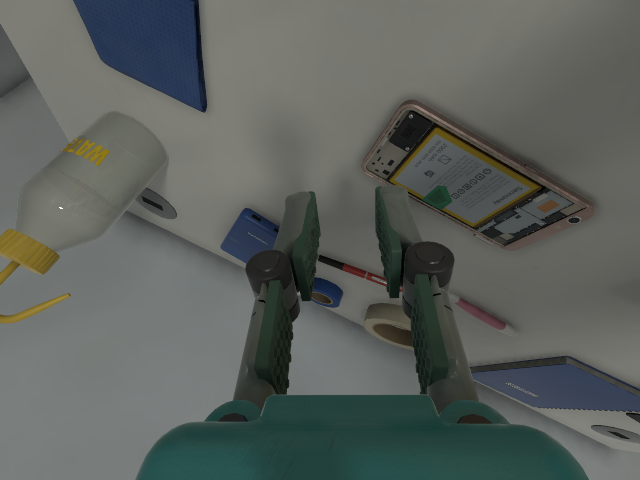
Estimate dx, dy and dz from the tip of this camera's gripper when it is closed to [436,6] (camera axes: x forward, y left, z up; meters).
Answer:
(0.020, -0.046, 0.110)

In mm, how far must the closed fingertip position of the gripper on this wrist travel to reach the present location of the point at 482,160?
128

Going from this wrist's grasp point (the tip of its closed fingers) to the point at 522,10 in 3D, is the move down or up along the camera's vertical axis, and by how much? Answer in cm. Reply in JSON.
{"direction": "up", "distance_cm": 10.1}

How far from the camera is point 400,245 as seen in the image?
0.348 feet

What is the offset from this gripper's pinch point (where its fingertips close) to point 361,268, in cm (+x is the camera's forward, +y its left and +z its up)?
(27.0, -4.2, -4.1)

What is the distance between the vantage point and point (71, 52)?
27.5cm

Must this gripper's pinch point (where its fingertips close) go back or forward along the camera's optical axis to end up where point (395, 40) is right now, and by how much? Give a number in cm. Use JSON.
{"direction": "forward", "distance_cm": 3.9}

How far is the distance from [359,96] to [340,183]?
0.293 ft

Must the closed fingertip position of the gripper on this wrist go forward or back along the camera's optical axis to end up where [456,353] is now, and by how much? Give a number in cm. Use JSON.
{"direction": "back", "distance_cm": 6.2}

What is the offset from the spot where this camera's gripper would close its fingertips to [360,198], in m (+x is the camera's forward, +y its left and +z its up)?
(0.159, -0.026, 0.034)

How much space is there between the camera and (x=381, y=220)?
0.418 ft

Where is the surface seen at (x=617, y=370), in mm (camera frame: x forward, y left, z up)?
(382, -358, -157)

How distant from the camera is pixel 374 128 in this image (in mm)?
226

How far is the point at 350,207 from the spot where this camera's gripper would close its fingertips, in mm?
178

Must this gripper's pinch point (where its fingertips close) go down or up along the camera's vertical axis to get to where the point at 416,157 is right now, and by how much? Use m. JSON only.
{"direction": "up", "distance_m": 0.054}

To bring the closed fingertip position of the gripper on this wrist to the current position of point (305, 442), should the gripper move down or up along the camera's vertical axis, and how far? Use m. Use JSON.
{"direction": "down", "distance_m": 0.036}

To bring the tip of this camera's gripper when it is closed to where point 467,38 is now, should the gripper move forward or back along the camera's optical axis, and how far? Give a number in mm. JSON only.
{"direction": "forward", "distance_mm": 26}

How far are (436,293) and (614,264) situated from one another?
0.26 meters

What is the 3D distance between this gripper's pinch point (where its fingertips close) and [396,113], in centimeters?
10.8

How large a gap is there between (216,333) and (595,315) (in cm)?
49.0
